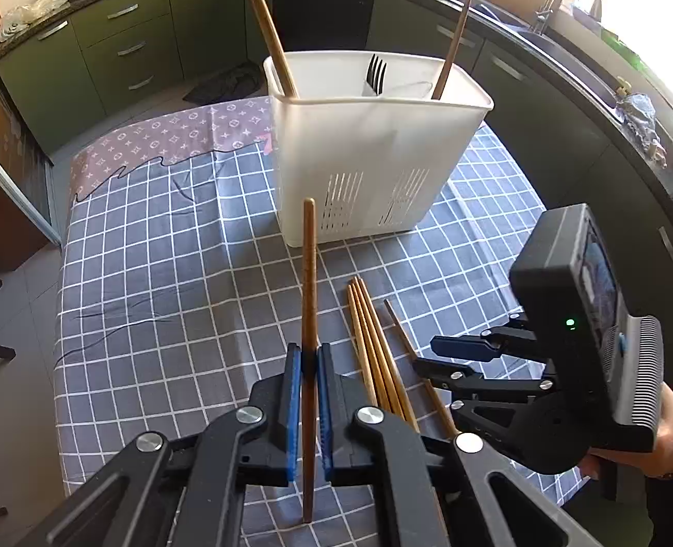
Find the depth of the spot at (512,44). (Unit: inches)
21.0 in, roughly.

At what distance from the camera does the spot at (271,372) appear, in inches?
9.2 in.

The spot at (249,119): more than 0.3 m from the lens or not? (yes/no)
yes

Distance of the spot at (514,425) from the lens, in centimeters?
It's roughly 12.9 cm from the lens.

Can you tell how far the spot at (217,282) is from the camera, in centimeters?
About 25.9 cm from the camera.

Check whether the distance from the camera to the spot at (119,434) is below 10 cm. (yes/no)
no

